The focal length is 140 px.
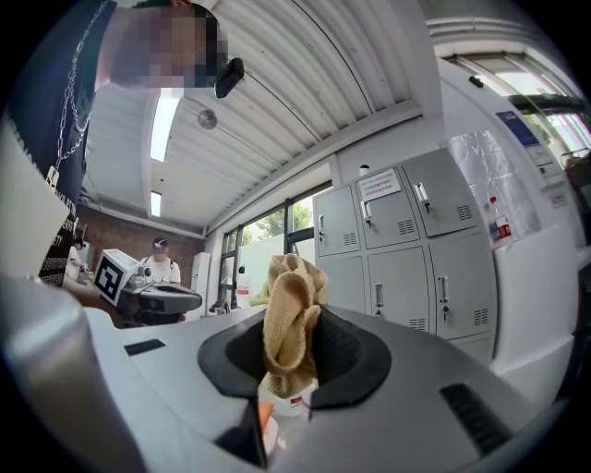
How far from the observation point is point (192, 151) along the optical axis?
1.605 meters

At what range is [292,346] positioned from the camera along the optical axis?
81 mm

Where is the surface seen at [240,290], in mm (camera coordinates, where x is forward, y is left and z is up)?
(1723, 757, -745)

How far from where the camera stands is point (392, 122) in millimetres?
1064

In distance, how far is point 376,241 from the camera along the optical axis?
2.134ft

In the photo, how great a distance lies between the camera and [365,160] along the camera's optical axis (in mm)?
1286

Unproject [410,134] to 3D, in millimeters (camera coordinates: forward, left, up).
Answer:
(975, -1132, 1006)

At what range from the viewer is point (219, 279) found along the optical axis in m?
3.603

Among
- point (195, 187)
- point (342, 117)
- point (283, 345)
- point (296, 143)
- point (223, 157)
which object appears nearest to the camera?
point (283, 345)

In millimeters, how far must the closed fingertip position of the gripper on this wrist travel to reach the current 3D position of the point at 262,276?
2560

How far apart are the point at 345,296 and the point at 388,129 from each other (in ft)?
5.654

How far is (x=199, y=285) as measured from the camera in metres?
3.128

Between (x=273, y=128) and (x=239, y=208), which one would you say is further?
(x=239, y=208)

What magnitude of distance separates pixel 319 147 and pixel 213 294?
13.756 ft

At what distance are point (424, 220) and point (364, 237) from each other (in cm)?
30.9

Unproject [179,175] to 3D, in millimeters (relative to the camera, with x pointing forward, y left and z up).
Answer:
(2000, 2161, 1106)

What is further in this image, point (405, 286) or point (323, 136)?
point (323, 136)

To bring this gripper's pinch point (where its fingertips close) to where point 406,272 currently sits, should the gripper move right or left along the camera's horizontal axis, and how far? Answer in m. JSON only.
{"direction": "right", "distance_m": 0.498}

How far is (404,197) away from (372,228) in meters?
0.233

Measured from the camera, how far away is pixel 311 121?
137.4cm

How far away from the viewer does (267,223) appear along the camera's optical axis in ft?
9.032

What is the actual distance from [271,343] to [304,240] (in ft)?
6.479

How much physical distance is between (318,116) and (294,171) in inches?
30.95

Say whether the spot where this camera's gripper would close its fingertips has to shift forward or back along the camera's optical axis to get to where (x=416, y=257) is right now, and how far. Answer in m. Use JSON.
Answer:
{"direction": "forward", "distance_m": 0.401}

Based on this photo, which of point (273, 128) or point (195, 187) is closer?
point (273, 128)

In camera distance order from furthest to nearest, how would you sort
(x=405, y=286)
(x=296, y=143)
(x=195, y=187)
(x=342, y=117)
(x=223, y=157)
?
(x=195, y=187)
(x=223, y=157)
(x=296, y=143)
(x=342, y=117)
(x=405, y=286)

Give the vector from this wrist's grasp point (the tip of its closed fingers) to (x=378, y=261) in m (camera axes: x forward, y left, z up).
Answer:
(0.514, -0.404, -0.078)
